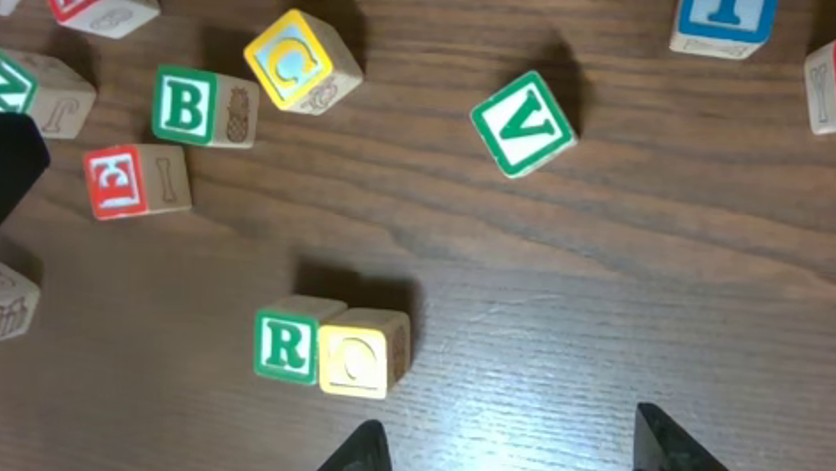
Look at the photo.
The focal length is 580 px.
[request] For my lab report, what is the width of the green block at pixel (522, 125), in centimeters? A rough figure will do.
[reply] 3 centimeters.
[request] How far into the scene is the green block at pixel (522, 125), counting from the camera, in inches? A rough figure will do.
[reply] 8 inches.
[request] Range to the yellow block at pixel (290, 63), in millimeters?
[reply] 229 millimeters.
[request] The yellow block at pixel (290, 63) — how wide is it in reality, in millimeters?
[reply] 30 millimeters.
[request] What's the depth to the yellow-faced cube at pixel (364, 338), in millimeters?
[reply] 238 millimeters.
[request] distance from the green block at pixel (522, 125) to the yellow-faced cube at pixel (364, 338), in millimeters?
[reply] 107 millimeters.
